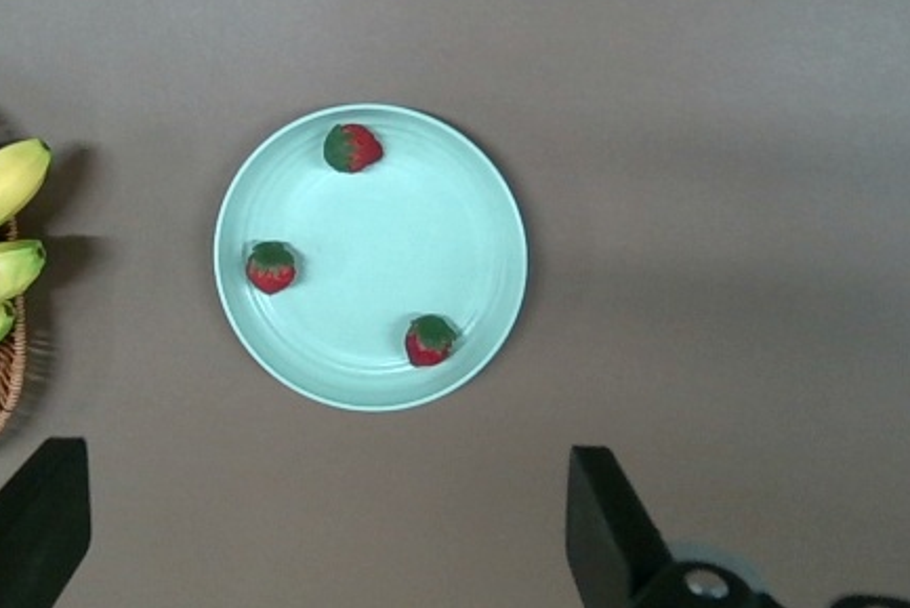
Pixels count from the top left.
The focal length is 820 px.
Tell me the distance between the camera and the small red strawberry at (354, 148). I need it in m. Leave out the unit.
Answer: 0.501
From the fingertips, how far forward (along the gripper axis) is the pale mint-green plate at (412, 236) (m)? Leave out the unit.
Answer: 0.369
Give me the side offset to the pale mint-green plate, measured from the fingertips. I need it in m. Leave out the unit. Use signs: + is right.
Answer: 0.031
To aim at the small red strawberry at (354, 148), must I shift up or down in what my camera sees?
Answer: up
